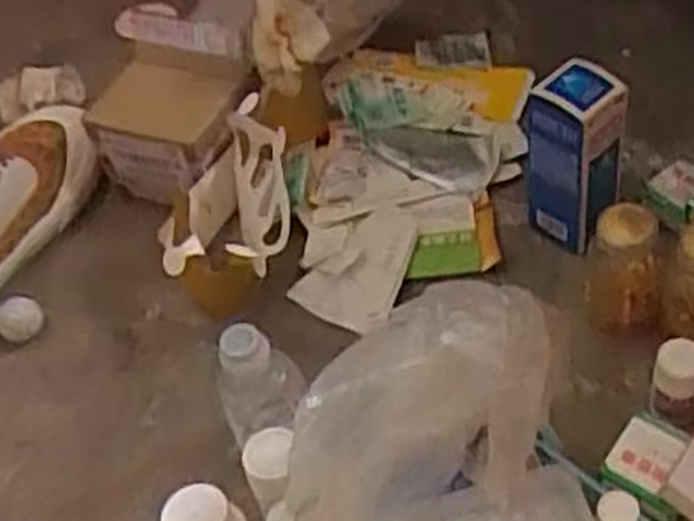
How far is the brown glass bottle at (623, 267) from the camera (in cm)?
68.5
